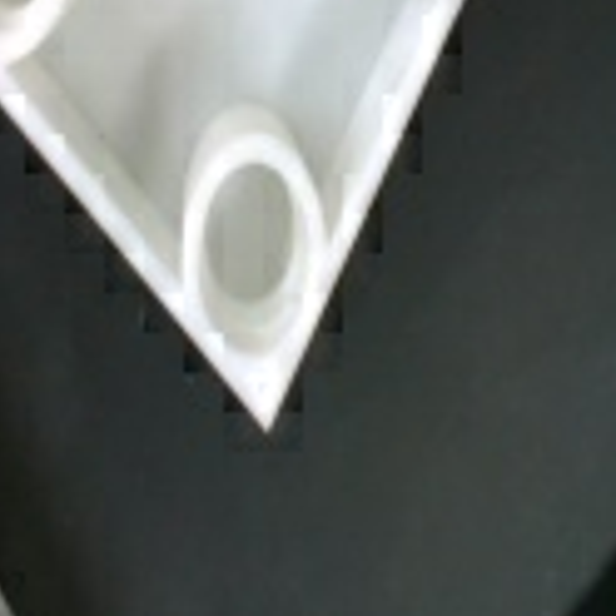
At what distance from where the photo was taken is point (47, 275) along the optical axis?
0.20 meters

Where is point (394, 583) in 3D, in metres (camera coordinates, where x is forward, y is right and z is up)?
(0.225, 0.024, -0.043)

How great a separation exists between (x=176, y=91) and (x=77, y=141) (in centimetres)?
2.9

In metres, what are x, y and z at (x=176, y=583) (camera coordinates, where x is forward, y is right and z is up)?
(0.216, -0.036, -0.042)

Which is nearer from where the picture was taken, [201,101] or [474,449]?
[201,101]

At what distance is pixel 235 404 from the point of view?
0.21 metres

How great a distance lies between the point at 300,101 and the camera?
0.20 metres

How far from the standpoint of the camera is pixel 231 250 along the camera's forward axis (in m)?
0.20

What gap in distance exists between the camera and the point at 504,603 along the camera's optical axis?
23.1 centimetres

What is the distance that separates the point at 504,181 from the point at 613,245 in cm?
3.3

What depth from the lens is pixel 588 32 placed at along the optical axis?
206 mm

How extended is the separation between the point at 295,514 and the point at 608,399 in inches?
3.51

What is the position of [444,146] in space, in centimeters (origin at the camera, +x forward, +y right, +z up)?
(20.6, 3.6, 2.4)

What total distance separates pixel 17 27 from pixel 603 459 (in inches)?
6.65

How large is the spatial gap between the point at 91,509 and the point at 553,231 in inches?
5.14

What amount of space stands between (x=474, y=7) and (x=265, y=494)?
0.299ft

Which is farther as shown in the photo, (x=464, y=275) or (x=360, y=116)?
(x=464, y=275)

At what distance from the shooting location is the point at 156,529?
0.698 feet

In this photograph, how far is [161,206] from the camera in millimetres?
193

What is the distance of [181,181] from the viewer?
0.634 feet
